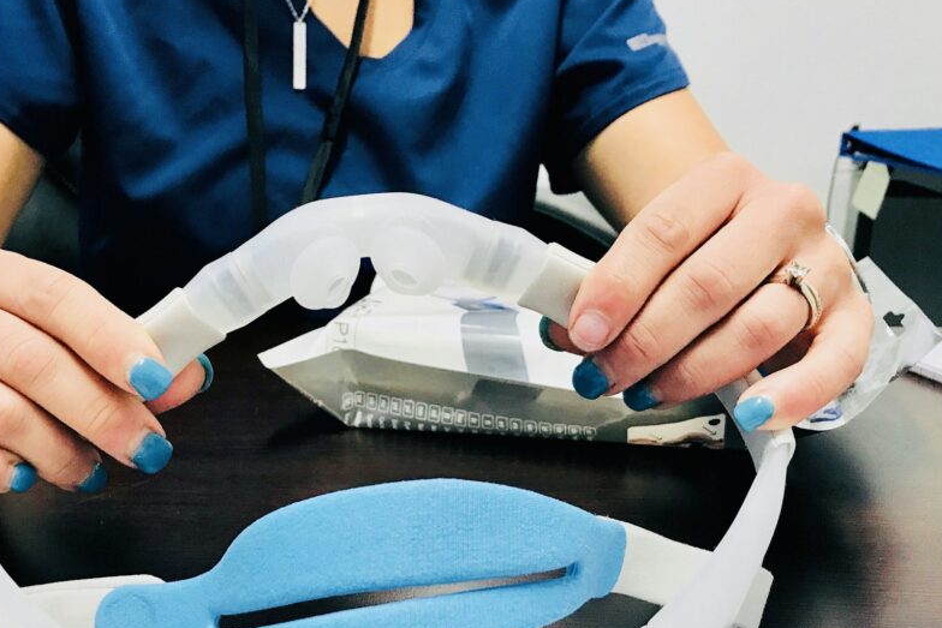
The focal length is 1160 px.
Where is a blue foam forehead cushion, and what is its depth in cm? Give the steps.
Location: (373, 564)
Edges: (96, 627), (624, 534)
Apparent span = √((624 − 96)² + (627 − 534)²) = 536 px
Actual span ≈ 15.0 cm
Distance = focal length × actual span ÷ apparent span = 1160 × 15.0 ÷ 536 = 32.5 cm
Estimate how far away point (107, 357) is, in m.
0.380
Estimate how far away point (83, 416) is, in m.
0.392
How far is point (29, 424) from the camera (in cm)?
39.8
